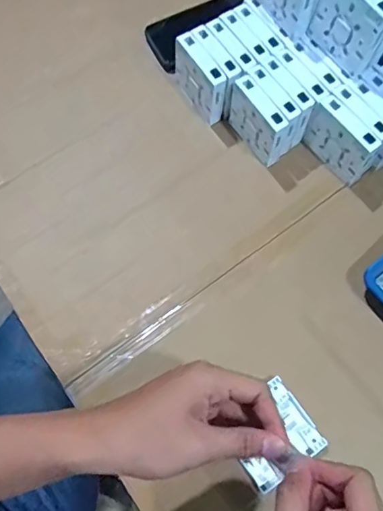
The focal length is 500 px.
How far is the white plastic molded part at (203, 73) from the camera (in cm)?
64.7
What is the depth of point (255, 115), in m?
0.610
